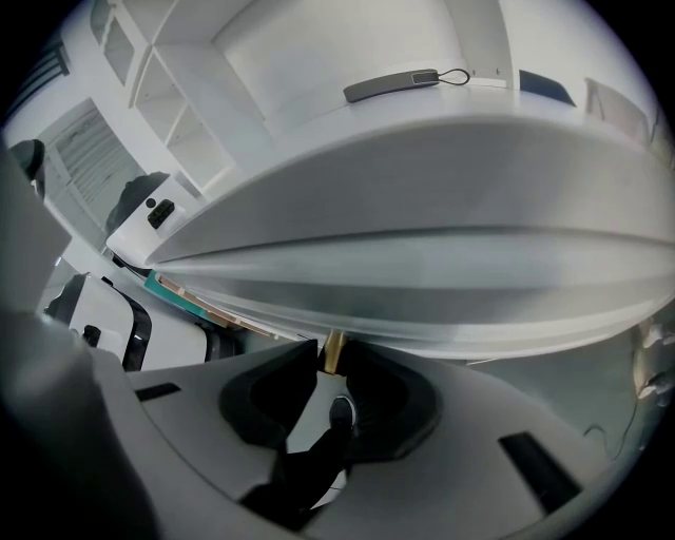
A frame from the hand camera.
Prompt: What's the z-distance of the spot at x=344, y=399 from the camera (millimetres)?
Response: 542 mm

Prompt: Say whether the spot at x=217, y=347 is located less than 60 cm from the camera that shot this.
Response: Nope

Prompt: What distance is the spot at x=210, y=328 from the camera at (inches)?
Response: 34.6 in

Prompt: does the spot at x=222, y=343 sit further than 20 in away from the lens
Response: Yep

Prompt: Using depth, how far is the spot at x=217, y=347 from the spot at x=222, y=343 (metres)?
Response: 0.038 m

